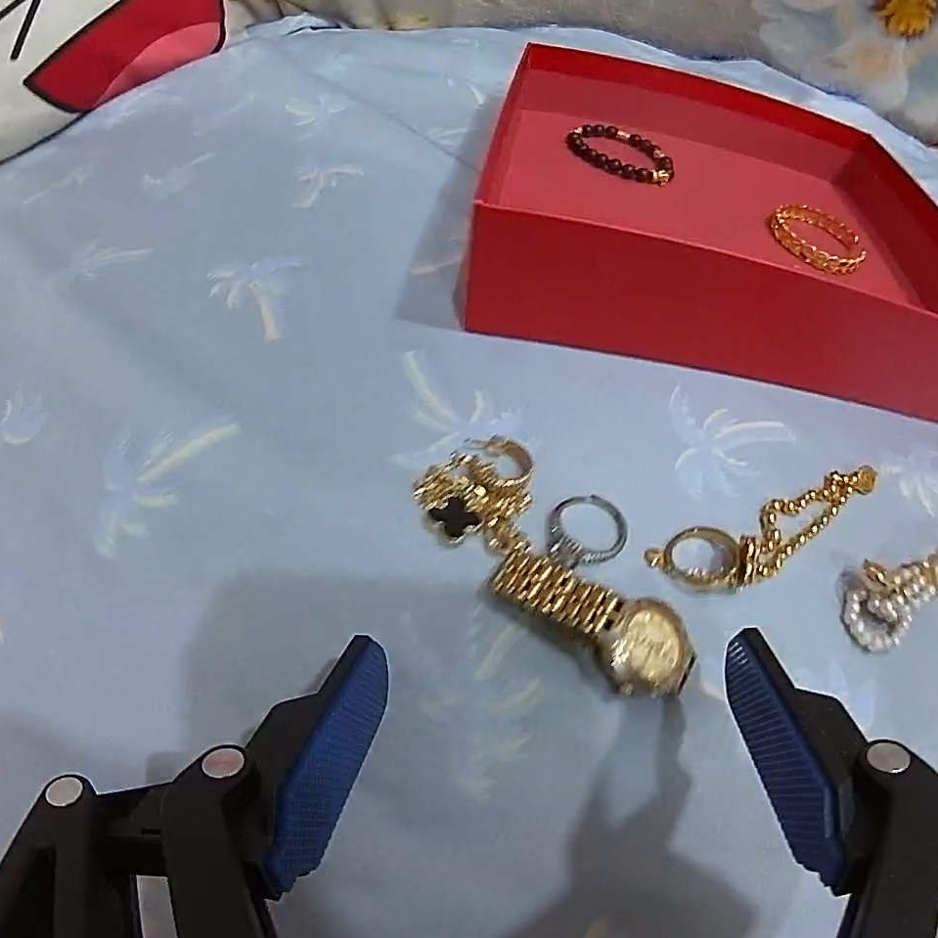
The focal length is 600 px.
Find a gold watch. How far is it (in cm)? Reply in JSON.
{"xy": [641, 641], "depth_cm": 13.1}
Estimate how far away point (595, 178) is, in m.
0.287
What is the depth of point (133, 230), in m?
0.209
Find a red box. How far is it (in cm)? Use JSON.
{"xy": [581, 257], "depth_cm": 17.2}
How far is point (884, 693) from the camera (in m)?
0.141
